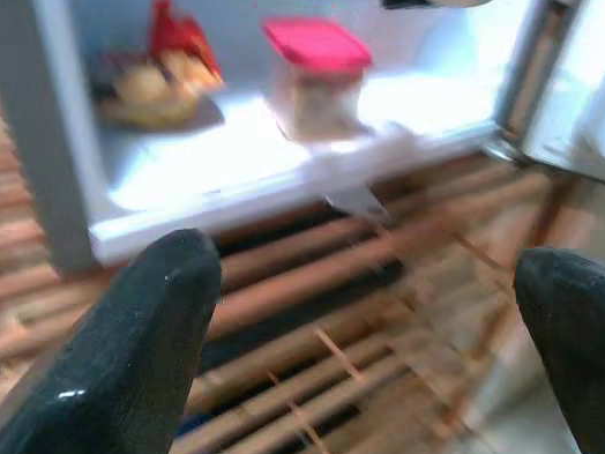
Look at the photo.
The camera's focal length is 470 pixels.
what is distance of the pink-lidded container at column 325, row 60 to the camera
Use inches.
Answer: ~13.2 inches
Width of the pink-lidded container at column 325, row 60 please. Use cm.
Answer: ~7.0 centimeters
